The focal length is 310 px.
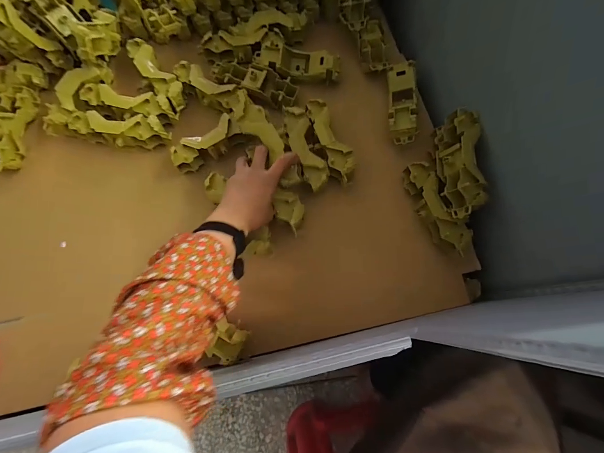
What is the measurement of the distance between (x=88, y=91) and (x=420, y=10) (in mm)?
703

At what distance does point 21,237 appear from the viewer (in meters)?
0.654

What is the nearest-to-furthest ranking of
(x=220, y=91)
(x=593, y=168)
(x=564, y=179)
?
1. (x=593, y=168)
2. (x=564, y=179)
3. (x=220, y=91)

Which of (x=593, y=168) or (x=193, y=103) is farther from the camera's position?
(x=193, y=103)

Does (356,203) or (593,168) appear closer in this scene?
(593,168)

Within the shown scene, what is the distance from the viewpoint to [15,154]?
0.591 m

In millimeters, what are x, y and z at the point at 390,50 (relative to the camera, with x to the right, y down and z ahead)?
(185, -369, 653)

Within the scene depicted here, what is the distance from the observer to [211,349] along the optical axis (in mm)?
462

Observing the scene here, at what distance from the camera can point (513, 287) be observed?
47.8cm

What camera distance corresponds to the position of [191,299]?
315mm

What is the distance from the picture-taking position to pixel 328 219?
0.669 m

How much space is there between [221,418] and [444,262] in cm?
76.2

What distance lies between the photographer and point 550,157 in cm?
40.7

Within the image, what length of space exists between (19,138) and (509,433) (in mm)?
912

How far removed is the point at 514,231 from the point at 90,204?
0.867m

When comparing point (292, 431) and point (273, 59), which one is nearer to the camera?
point (273, 59)

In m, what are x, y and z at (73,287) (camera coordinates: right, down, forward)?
(-0.536, 0.143, 0.731)

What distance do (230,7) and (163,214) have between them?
50.7 cm

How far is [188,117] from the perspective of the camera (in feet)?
2.035

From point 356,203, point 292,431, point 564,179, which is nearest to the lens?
point 564,179

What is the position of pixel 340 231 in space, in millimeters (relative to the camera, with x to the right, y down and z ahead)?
(82, 10, 662)

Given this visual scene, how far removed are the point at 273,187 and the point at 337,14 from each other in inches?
16.88

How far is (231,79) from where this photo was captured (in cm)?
61.0
